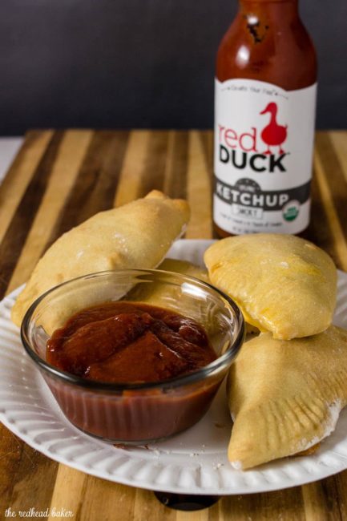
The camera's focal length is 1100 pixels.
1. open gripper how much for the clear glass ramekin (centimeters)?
8.9
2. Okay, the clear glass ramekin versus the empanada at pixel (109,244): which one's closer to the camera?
clear glass ramekin
